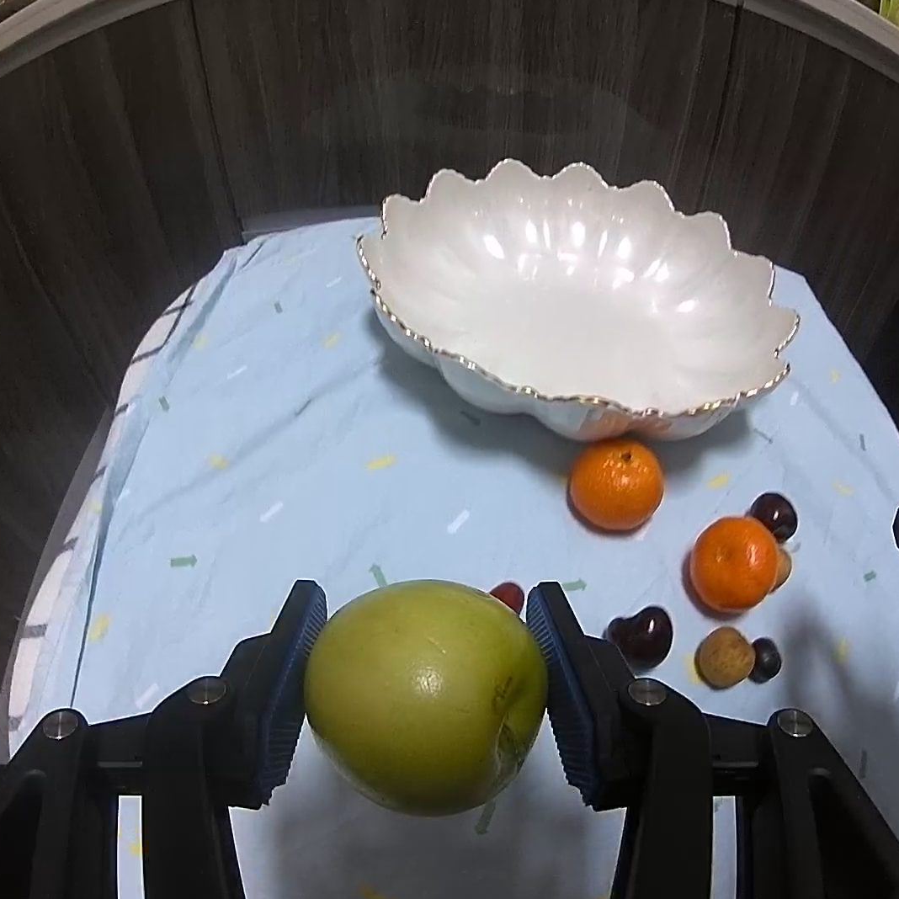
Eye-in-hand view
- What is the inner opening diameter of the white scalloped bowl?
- 27.2 centimetres
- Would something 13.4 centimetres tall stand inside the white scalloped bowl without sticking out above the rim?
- no
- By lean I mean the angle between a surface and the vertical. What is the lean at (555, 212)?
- 44 degrees
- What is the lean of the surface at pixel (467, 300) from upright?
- 75 degrees
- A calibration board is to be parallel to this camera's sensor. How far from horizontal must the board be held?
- 38 degrees
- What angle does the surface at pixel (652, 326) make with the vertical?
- 84 degrees
